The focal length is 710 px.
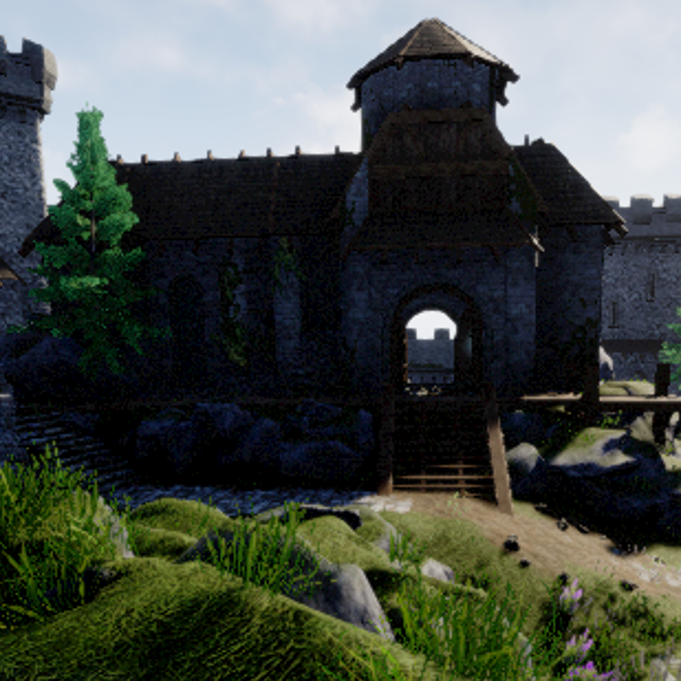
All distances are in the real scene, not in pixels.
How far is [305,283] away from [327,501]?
40.2 ft

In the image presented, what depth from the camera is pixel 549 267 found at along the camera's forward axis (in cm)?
2655

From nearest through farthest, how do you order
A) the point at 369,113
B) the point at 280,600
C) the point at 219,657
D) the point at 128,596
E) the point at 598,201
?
the point at 219,657, the point at 280,600, the point at 128,596, the point at 598,201, the point at 369,113

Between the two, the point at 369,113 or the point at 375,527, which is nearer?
the point at 375,527

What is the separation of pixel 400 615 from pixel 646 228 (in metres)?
54.7

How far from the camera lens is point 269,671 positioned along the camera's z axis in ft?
12.5

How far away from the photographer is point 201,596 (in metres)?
4.55

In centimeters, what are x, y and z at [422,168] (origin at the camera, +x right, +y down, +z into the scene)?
(263, -529, 2408)

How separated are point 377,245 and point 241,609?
19777 millimetres

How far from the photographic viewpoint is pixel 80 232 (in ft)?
82.9

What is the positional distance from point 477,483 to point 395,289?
807 centimetres

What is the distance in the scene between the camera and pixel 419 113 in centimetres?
2412

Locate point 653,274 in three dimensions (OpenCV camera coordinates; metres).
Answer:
(24.65, -4.84, 57.15)

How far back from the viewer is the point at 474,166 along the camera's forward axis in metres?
23.9

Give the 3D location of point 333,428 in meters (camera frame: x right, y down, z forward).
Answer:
(-0.19, 2.57, 19.92)

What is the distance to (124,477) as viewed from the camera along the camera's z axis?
783 inches

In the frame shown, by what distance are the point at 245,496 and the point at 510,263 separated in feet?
39.0

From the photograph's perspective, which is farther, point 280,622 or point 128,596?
point 128,596

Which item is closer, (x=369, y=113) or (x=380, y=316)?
(x=380, y=316)

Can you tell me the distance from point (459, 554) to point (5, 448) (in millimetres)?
12335

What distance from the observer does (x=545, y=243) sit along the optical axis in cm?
2659

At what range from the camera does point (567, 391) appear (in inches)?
936

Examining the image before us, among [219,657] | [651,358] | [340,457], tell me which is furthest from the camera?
[651,358]
